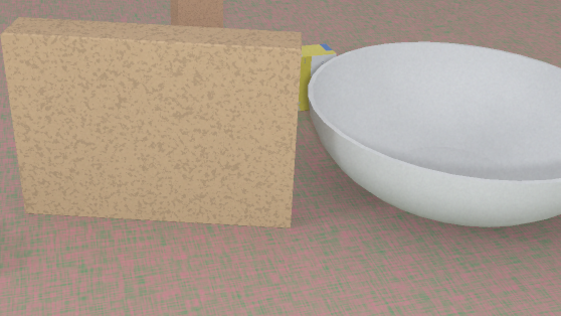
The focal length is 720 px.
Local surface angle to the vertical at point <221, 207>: 0°
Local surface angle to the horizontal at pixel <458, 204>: 67°
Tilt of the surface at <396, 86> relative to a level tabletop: 53°
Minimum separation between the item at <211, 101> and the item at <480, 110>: 0.5 in
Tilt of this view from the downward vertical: 60°
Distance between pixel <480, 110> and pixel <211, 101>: 9.2 in
